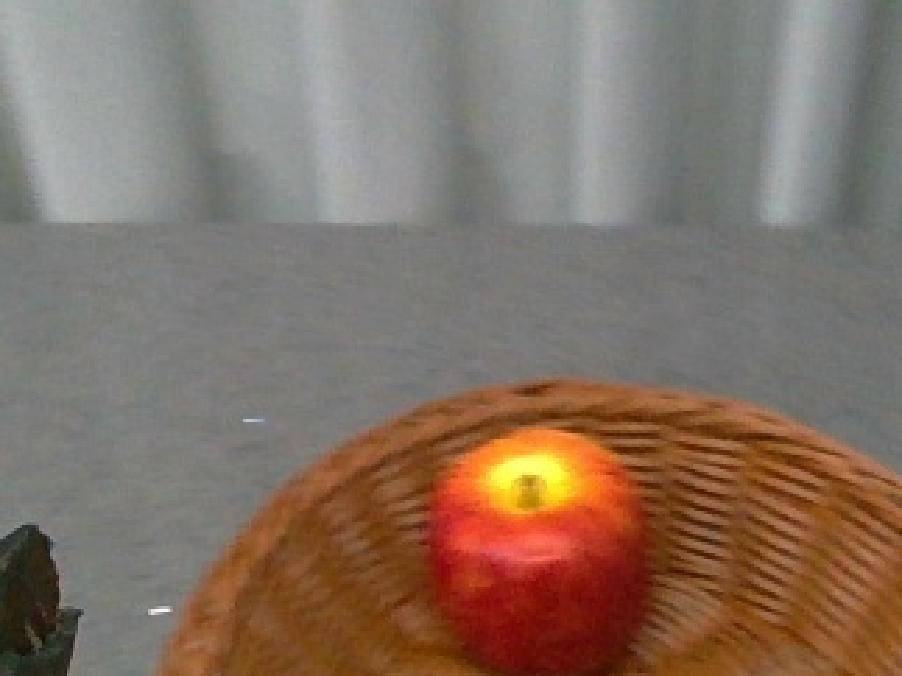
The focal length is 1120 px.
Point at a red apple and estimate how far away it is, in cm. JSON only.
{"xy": [534, 518], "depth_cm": 32.1}
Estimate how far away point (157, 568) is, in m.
0.425
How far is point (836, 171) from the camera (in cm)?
59.2
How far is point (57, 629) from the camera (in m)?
0.095
